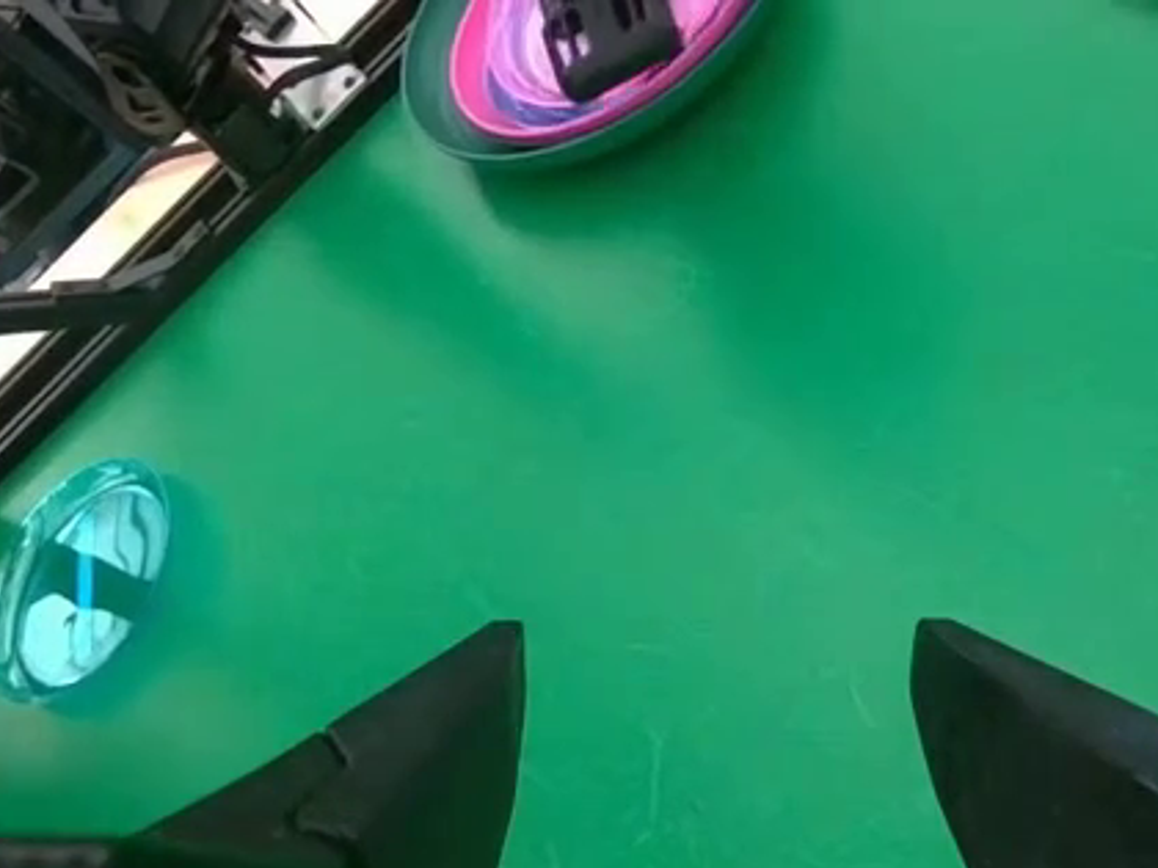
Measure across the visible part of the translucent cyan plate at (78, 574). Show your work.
Physical size: about 15.0 cm
Opposite edges: (9, 692), (142, 467)
Size in the image = sqrt((142 - 9)^2 + (692 - 467)^2) = 261 px
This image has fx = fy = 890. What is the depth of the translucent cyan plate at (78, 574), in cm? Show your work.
Distance = focal length * physical size / size in the image = 890 * 15.0 / 261 = 51.1 cm
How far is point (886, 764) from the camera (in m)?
0.312
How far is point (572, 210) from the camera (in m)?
0.491
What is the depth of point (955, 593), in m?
0.325
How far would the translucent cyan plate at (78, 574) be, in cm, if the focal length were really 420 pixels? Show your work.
Distance = focal length * physical size / size in the image = 420 * 15.0 / 261 = 24.1 cm
